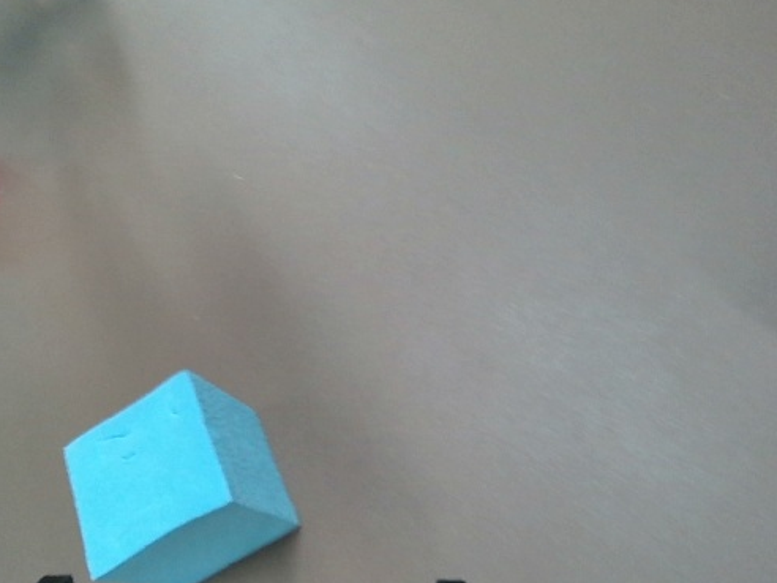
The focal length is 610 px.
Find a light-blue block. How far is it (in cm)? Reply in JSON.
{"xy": [179, 493], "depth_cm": 21.6}
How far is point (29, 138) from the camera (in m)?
0.447
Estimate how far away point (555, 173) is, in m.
0.268
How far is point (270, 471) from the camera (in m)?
0.260
